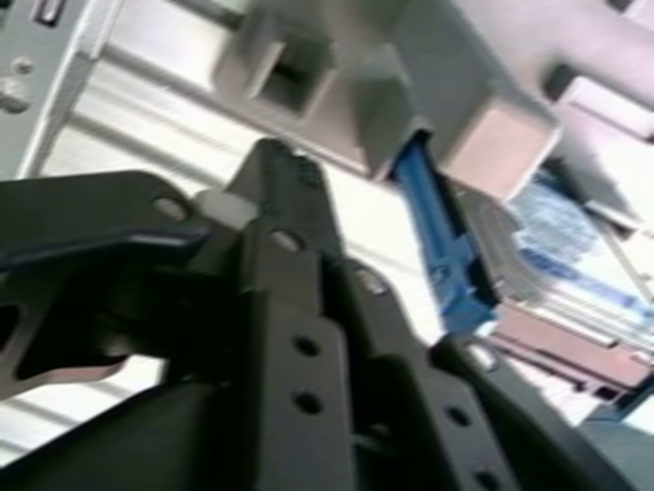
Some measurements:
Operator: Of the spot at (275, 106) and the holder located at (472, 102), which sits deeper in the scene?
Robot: The spot at (275, 106)
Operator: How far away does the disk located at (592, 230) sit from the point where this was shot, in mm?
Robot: 349 millimetres
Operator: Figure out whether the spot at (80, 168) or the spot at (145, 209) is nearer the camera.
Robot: The spot at (145, 209)
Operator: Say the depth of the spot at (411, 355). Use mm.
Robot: 112 millimetres
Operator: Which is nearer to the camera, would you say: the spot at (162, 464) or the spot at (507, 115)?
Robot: The spot at (162, 464)
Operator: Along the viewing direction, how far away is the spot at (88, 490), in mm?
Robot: 68 millimetres
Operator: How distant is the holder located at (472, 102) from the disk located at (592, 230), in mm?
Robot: 140 millimetres
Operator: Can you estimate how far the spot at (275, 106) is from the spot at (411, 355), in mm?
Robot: 233 millimetres
